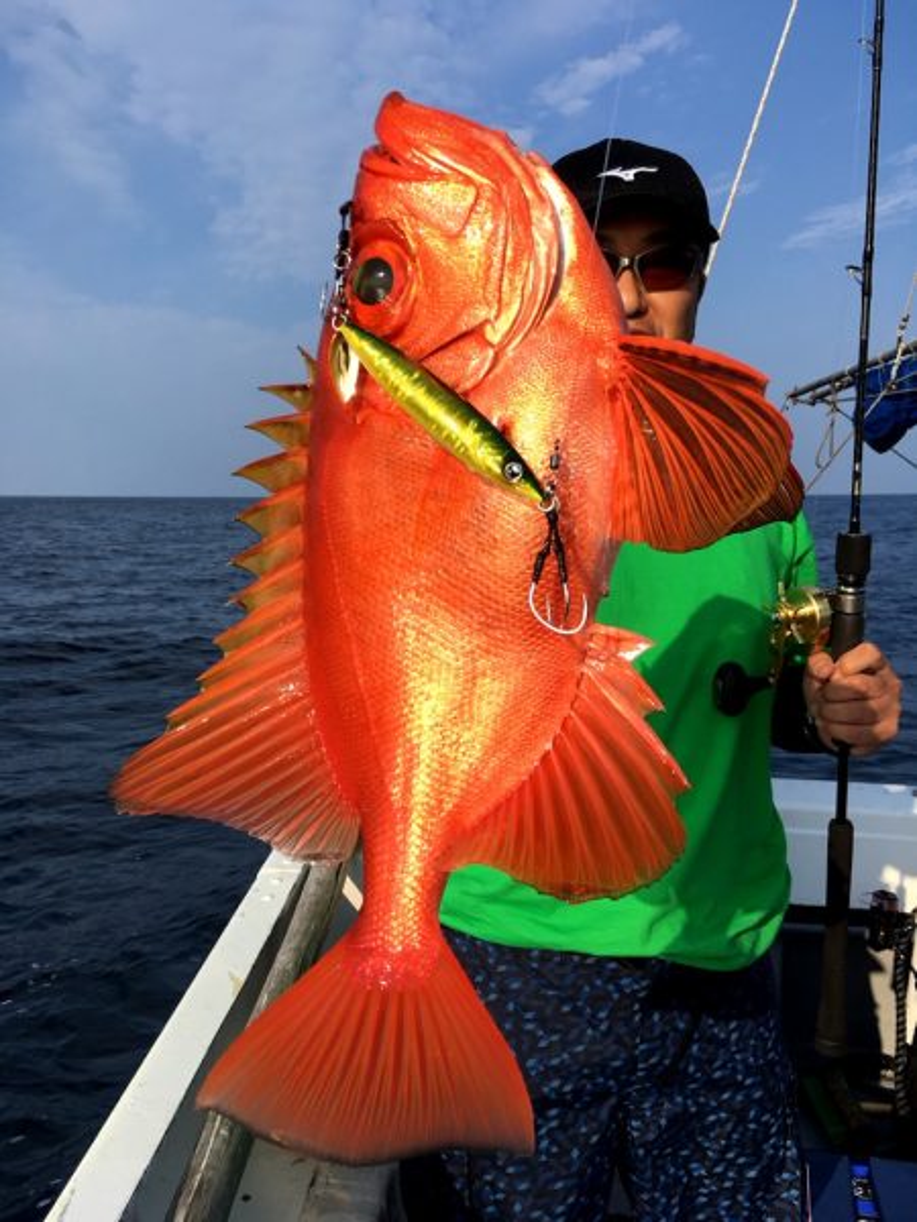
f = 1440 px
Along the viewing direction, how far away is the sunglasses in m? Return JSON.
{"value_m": 1.44}
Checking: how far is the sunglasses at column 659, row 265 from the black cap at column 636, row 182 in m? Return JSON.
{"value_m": 0.09}
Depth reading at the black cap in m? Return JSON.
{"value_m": 1.40}
